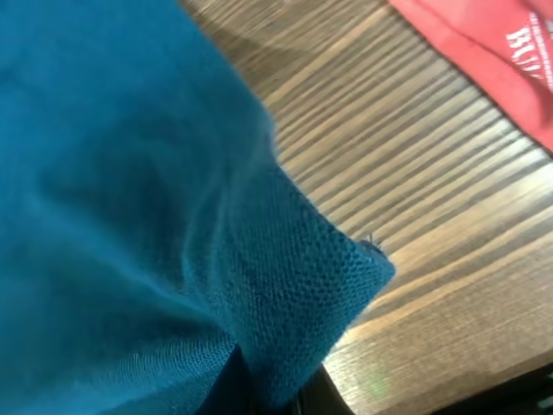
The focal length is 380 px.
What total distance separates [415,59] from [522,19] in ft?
0.136

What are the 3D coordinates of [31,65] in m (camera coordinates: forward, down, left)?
(0.176, -0.067, 0.115)

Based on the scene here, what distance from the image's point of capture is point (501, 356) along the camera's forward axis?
227 mm

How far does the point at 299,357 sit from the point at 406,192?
5.43 inches

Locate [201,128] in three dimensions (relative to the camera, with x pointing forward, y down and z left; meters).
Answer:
(0.172, -0.036, 0.034)

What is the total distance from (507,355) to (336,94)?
0.189 metres

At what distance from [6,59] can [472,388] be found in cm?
32.1

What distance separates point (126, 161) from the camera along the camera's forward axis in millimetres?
184

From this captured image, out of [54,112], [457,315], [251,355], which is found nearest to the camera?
[251,355]

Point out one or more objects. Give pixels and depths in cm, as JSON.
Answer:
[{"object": "blue cloth", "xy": [121, 197], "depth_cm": 18.7}]

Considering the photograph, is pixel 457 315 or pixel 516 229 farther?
pixel 457 315

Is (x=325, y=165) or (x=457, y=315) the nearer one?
(x=325, y=165)

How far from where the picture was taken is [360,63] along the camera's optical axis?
0.169 metres

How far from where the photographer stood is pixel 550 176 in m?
0.181

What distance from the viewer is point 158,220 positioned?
7.17 inches

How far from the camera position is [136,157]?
18.3 centimetres

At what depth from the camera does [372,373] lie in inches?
9.53

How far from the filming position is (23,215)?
0.203m
